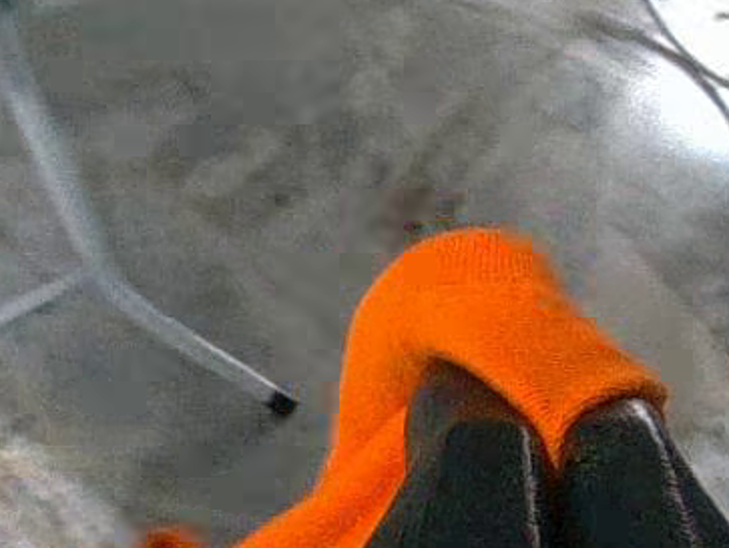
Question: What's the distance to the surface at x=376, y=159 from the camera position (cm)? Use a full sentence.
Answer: The surface at x=376, y=159 sits 127.9cm from the camera.

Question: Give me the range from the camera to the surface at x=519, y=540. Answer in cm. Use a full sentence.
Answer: Looking through the camera, the surface at x=519, y=540 is about 6.0cm away.

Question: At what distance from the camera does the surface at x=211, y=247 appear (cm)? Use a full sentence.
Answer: The surface at x=211, y=247 sits 109.5cm from the camera.

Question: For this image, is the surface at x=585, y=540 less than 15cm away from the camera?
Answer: Yes.

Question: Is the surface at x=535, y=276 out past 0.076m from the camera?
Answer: Yes.

